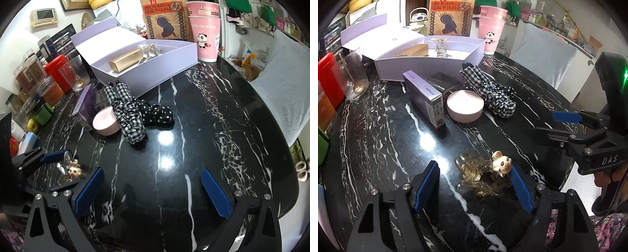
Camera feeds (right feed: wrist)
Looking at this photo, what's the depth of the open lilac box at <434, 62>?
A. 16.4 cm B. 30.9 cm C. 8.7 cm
A
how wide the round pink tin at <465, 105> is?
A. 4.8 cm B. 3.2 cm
A
